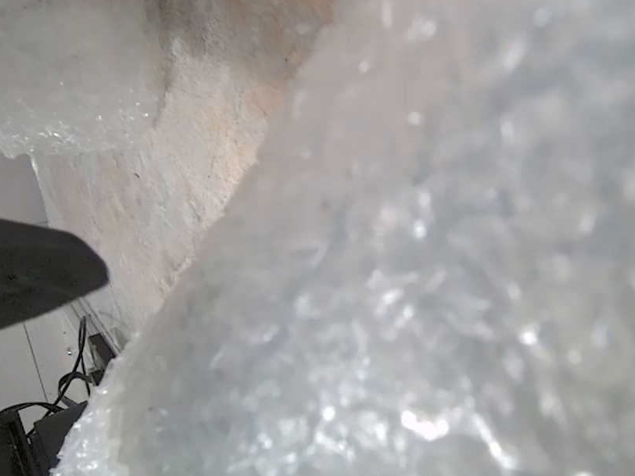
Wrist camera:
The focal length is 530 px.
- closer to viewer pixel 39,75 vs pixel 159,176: Pixel 39,75.
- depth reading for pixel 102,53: 8.9 inches.
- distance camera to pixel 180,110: 9.8 inches.
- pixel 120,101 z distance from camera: 9.4 inches.
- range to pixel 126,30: 8.9 inches.
